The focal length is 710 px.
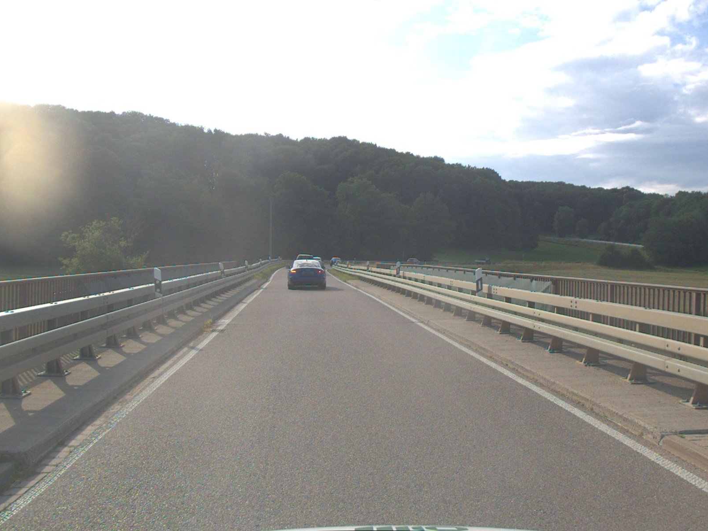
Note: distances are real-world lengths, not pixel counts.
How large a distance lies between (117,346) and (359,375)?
405 cm

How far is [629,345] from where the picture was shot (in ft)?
25.6

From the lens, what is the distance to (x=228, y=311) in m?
18.5

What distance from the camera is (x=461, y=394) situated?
7471 millimetres

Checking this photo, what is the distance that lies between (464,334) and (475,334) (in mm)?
616

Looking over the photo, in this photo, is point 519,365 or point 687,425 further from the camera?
point 519,365

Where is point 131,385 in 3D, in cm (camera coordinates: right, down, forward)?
(-256, 131, 829)

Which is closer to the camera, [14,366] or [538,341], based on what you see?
[14,366]

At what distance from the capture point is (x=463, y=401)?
23.4 ft

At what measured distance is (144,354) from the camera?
10.0 meters

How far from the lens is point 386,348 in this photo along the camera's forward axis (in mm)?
11216

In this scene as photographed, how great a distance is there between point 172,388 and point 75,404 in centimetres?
143

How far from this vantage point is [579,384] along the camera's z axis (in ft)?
25.1

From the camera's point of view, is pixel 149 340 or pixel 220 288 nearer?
pixel 149 340

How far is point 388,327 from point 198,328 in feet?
12.4

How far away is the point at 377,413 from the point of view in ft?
21.9

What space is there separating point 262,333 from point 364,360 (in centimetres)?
400

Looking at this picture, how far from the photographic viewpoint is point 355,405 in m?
7.12

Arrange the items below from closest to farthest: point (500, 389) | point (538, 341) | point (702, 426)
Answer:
1. point (702, 426)
2. point (500, 389)
3. point (538, 341)

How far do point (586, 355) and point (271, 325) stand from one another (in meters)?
7.32

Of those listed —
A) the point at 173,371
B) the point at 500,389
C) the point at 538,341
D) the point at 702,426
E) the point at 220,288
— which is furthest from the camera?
the point at 220,288

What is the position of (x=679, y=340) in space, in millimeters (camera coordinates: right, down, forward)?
(3110, 678, 6741)

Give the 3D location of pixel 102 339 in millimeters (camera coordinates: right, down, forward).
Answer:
(-3927, 1104, 11307)
